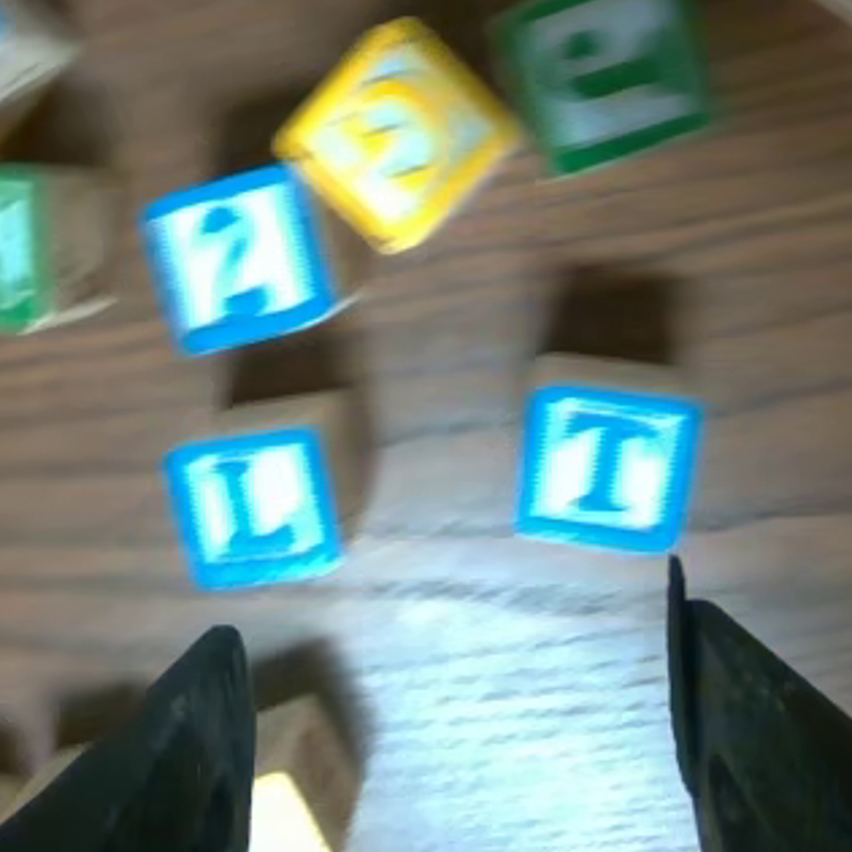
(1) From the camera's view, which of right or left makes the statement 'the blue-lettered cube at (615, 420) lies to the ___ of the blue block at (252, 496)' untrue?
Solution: Left
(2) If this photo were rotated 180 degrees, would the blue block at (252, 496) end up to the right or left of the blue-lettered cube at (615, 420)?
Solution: Right
